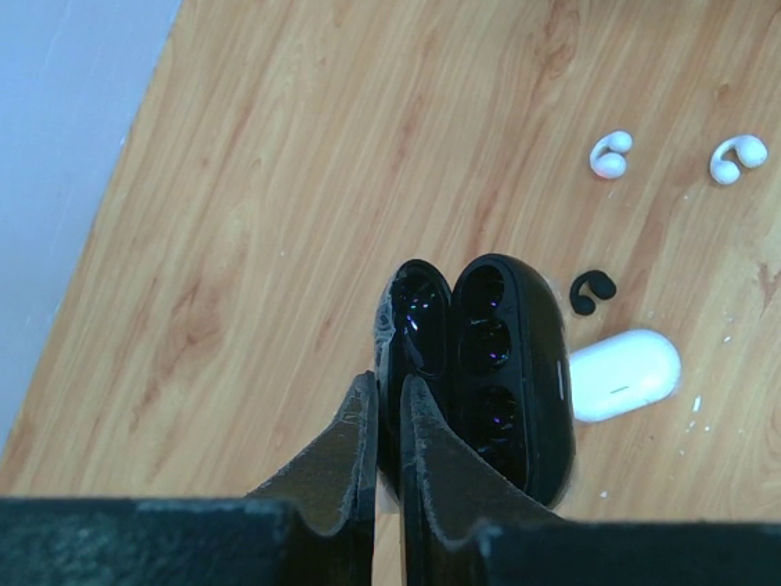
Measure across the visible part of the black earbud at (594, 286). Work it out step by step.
Actual span ~ 2.6 cm
Edges: (572, 305), (608, 276)
Span in the image = sqrt((608 - 572)**2 + (305 - 276)**2) = 46 px
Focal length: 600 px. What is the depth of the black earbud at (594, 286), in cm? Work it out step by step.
Depth = focal length * actual span / span in the image = 600 * 2.6 / 46 = 33.9 cm
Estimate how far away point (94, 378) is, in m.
0.50
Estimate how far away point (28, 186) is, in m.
0.47
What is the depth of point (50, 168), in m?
0.48
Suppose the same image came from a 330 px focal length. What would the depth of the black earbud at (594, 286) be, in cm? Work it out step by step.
Depth = focal length * actual span / span in the image = 330 * 2.6 / 46 = 18.7 cm
